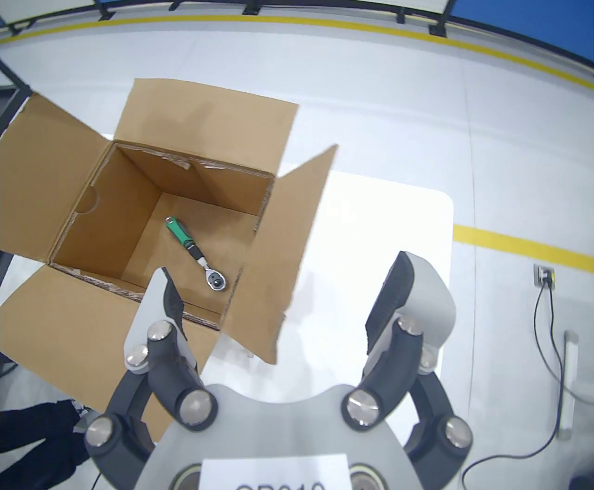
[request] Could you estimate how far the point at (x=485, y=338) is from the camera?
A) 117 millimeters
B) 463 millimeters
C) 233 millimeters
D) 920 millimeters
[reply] D)
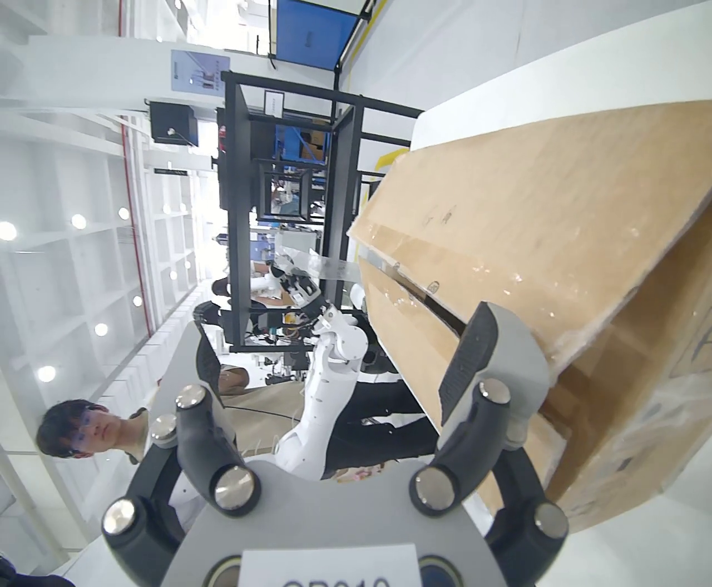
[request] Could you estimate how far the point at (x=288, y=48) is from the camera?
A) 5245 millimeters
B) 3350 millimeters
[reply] B)
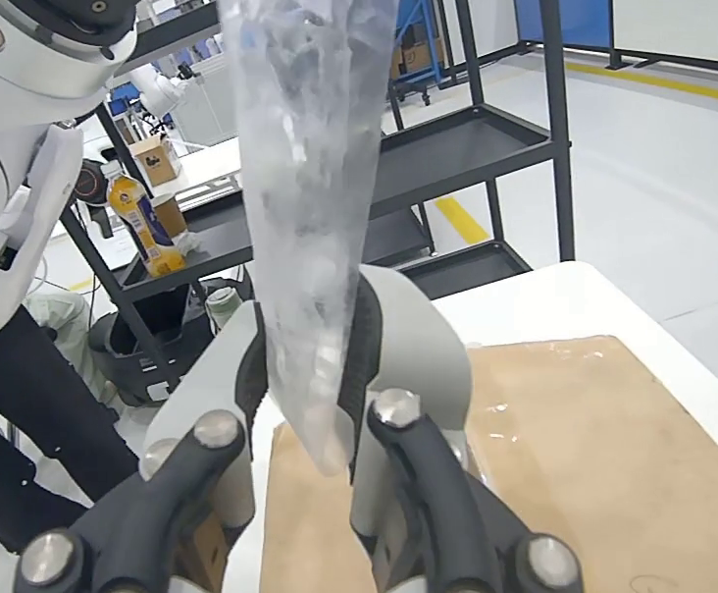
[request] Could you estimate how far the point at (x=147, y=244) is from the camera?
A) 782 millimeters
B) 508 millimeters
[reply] A)
